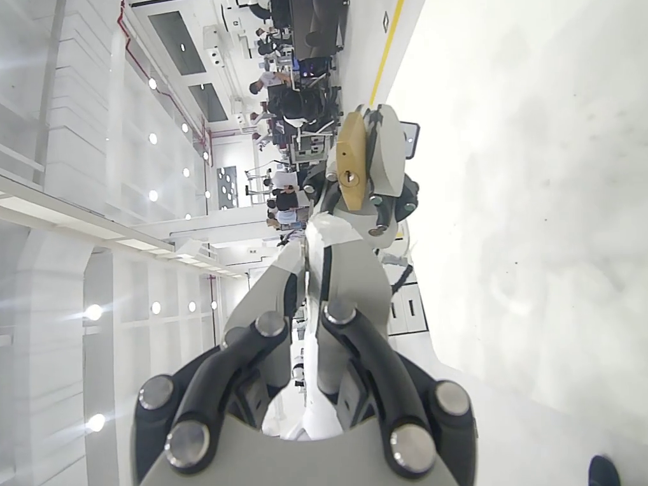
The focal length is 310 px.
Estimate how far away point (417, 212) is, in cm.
61.8
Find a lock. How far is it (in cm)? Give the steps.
Position in the image: (351, 162)
Edges: (335, 161), (366, 160)
Size in the image = sqrt((366 - 335)^2 + (161 - 160)^2) = 31 px
True size: about 1.7 cm
Distance from the camera = focal length * true size / size in the image = 310 * 1.7 / 31 = 17.0 cm
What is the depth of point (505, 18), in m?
0.307
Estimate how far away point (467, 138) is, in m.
0.414
